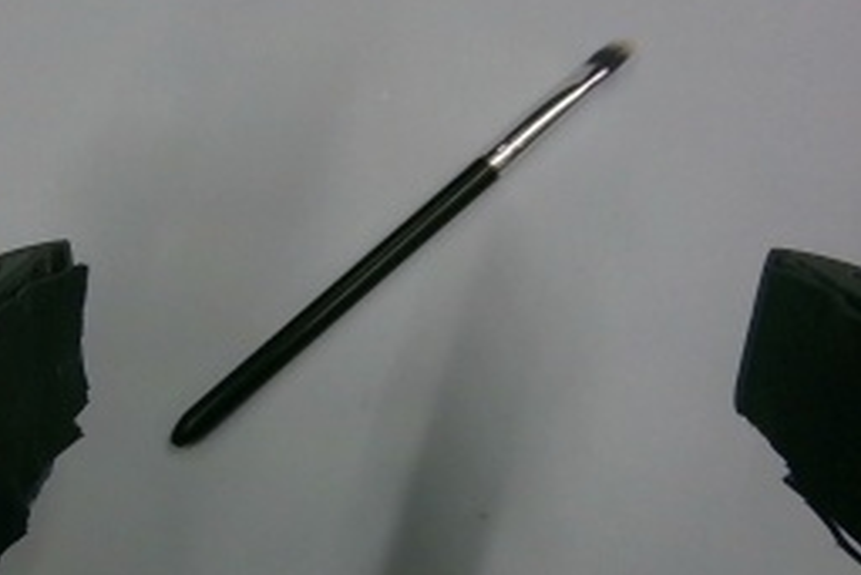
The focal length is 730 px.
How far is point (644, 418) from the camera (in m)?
0.17
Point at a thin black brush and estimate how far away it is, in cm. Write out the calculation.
Location: (395, 240)
Edges: (174, 443), (625, 44)
Apparent size = √((625 − 174)² + (443 − 44)²) = 602 px
Actual size ≈ 15.8 cm
Depth = focal length × actual size ÷ apparent size = 730 × 15.8 ÷ 602 = 19.2 cm
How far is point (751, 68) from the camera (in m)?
0.20
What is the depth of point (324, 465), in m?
0.17
